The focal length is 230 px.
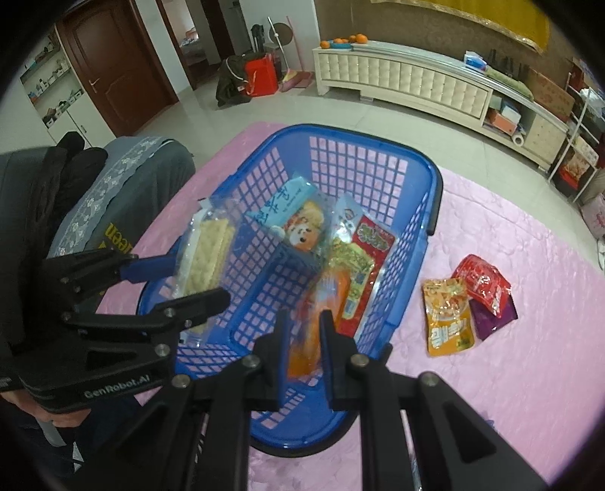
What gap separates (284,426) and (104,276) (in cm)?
15.4

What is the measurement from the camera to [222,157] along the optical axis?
0.432 meters

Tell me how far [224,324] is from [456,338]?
10.75 inches

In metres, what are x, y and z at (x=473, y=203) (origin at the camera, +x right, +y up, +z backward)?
(0.275, 0.088, -0.295)

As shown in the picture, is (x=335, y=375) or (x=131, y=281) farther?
(x=131, y=281)

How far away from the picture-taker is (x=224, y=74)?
1.267 metres

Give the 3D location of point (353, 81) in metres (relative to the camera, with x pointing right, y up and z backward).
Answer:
(0.324, 1.146, -1.165)

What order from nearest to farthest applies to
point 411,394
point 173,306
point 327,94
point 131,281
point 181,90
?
1. point 411,394
2. point 173,306
3. point 131,281
4. point 327,94
5. point 181,90

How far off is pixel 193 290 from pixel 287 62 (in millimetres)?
2126

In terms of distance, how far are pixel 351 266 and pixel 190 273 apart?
0.146 meters

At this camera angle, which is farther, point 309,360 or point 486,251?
point 486,251

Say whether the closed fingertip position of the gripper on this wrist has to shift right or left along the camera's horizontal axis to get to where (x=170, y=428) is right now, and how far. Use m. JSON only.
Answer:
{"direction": "left", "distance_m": 0.037}

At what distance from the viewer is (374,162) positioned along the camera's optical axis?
0.216 meters

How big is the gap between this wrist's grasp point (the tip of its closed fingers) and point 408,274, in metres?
0.070

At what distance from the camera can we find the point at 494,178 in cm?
83.9

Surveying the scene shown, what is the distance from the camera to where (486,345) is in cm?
20.2

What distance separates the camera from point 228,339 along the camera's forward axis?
0.254 metres

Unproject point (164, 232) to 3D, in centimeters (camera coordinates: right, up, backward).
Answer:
(-24.8, 4.3, -35.7)

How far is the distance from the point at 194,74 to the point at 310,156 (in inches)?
148.71

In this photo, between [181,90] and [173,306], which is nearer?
[173,306]

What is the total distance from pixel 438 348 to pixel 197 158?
1.479 metres

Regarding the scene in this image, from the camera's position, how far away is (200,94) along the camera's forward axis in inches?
75.25

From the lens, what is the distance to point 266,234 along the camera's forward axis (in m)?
0.274

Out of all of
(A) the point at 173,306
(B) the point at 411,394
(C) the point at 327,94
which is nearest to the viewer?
(B) the point at 411,394

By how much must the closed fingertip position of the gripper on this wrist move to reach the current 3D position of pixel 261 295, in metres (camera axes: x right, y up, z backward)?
(-0.052, -0.011, -0.148)

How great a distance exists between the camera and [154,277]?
0.148 metres

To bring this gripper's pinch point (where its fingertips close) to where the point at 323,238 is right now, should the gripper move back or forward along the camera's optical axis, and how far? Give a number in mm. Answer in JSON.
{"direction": "forward", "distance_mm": 103}
